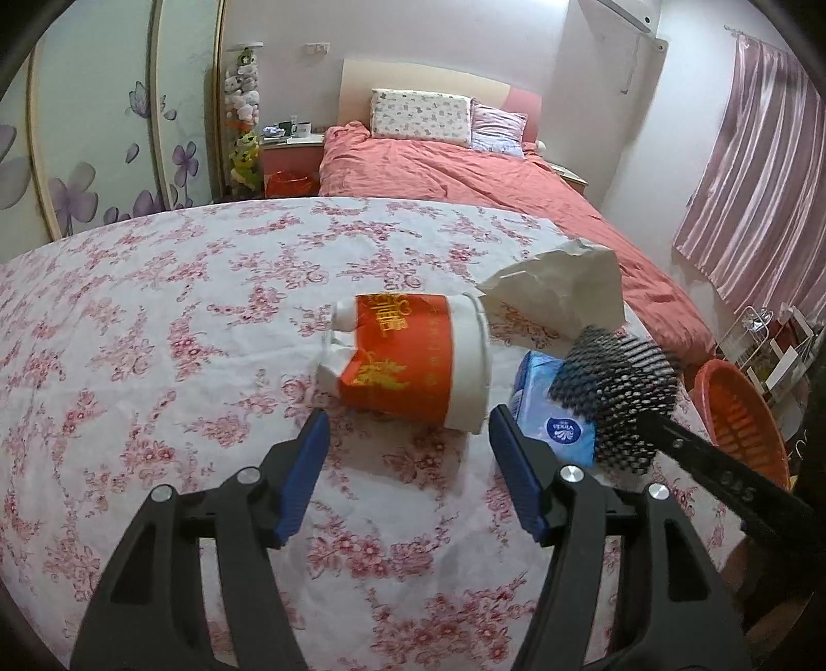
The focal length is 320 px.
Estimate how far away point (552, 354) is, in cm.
21.1
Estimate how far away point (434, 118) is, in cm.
160.8
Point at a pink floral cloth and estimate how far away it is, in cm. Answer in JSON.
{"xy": [161, 343], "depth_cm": 16.2}
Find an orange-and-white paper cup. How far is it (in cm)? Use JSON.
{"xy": [406, 355], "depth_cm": 14.6}
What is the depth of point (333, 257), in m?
0.251
